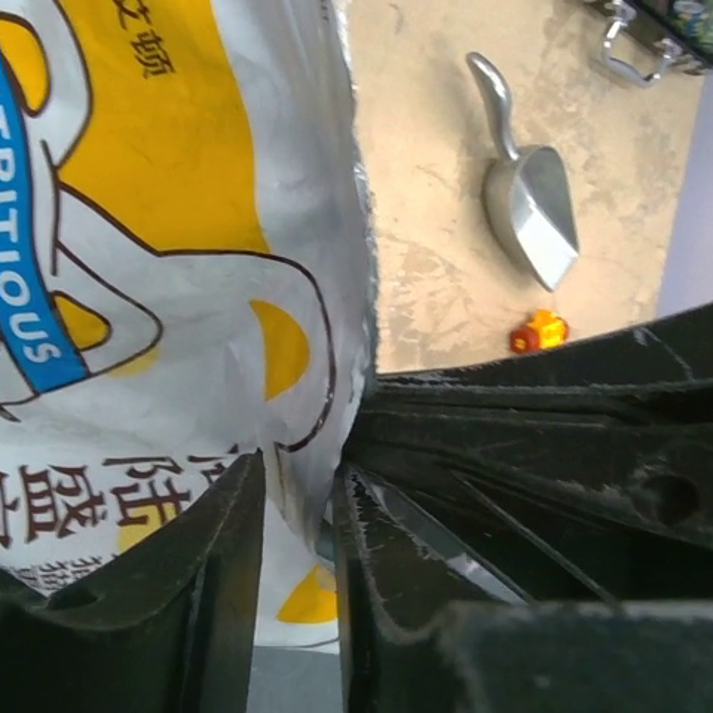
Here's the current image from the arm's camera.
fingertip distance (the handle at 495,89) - 40.5 cm
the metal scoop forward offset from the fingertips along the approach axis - 38.0 cm
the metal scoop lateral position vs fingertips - Right: 16.9 cm
